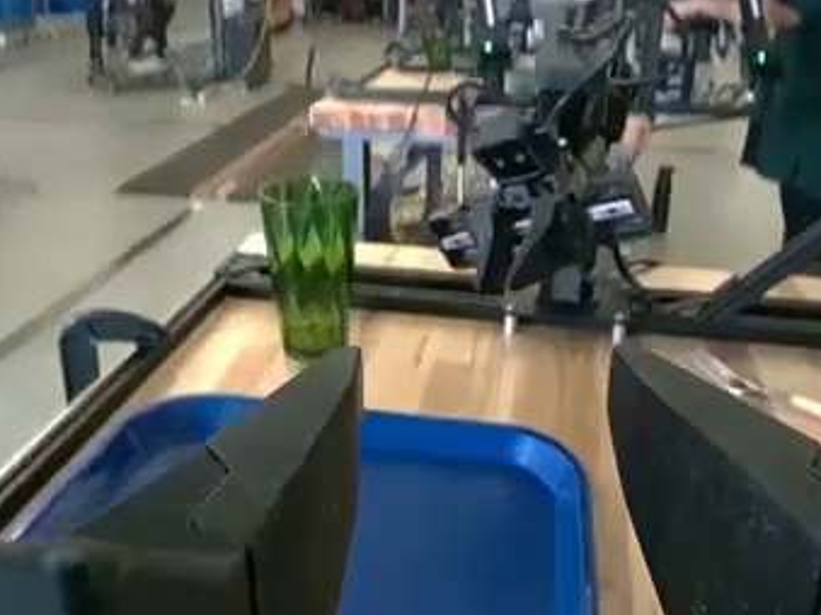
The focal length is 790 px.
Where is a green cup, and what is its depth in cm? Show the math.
Location: (313, 204)
Edges: (270, 267), (352, 267)
Apparent size = 352 - 270 = 82 px
Physical size ≈ 7.6 cm
Depth = focal length * physical size / apparent size = 790 * 7.6 / 82 = 73.2 cm
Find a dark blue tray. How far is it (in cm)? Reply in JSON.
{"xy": [471, 584], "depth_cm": 48.1}
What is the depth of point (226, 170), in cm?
442.5
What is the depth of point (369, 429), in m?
0.613
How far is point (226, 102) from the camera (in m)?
5.746
